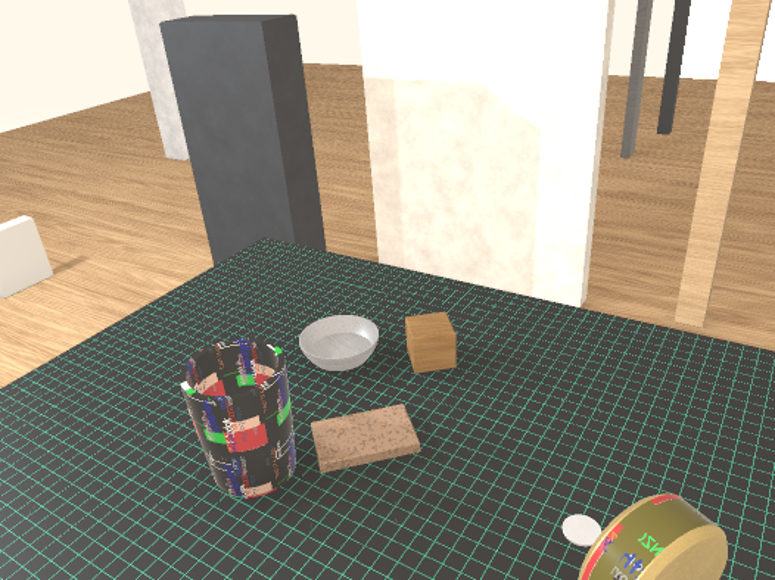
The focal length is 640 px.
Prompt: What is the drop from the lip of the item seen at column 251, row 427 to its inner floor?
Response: ~9.4 cm

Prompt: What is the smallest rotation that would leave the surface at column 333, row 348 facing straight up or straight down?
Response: ~0 degrees

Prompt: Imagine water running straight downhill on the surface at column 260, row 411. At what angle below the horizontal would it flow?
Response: ~88 degrees

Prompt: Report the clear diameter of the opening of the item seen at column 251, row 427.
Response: ~6.7 cm

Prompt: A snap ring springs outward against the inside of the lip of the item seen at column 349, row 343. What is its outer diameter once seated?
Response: ~7.7 cm

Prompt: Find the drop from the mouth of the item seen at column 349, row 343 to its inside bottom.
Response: ~1.7 cm

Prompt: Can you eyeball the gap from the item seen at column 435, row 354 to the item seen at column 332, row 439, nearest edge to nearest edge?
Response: ~5.5 cm

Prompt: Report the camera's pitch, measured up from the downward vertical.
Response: ~61 degrees

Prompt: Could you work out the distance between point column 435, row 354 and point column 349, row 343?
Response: ~9.7 cm

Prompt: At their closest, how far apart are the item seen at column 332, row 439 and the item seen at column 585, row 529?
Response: ~12.3 cm

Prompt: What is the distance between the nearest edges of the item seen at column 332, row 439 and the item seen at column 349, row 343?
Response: ~6.8 cm

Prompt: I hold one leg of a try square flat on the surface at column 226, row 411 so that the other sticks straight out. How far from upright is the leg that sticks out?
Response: ~88 degrees

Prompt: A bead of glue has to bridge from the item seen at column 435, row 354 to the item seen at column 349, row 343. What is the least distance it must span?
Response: ~2.7 cm

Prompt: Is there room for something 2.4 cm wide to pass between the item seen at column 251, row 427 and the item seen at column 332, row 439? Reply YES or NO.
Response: NO

